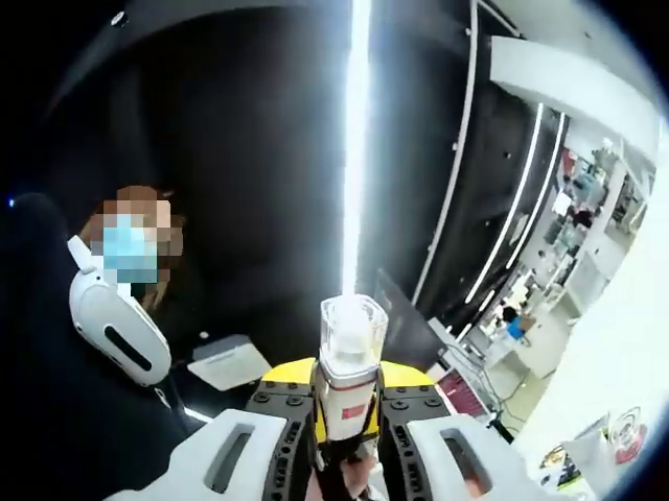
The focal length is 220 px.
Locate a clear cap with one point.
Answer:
[350, 360]

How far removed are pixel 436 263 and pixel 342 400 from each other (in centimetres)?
387.1

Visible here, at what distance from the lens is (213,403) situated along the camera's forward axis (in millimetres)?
3076

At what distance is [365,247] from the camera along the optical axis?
9.020 ft

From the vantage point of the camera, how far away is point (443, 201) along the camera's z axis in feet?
9.55

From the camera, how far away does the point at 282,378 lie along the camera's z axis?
0.269 feet

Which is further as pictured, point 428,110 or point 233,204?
point 428,110

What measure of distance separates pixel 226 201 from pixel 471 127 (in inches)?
121.14

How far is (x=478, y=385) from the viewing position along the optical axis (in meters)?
2.76

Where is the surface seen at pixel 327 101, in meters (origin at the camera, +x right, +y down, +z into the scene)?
(-0.180, -1.375, 1.532)

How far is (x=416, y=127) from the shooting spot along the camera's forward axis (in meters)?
2.01

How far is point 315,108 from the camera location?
1527 millimetres

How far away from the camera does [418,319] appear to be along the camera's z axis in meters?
0.63

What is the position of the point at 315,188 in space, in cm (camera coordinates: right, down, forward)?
(-31.9, -69.6, 201.5)

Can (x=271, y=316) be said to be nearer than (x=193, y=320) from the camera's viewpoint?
No

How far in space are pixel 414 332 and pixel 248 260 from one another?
1.92 m

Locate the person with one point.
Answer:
[63, 396]

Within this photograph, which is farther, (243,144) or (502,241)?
(502,241)

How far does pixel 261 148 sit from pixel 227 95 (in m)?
0.58
